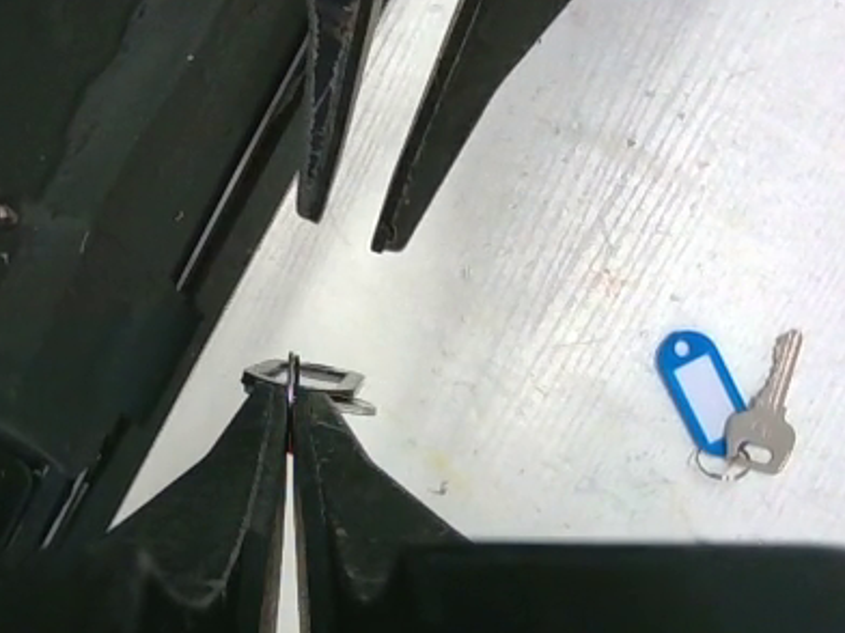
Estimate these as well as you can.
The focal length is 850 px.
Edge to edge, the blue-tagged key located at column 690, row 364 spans 0.02 m.
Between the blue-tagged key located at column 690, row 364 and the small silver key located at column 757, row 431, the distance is 0.03 m.
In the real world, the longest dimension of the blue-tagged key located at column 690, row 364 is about 0.04 m.
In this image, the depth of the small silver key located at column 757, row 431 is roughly 0.31 m.
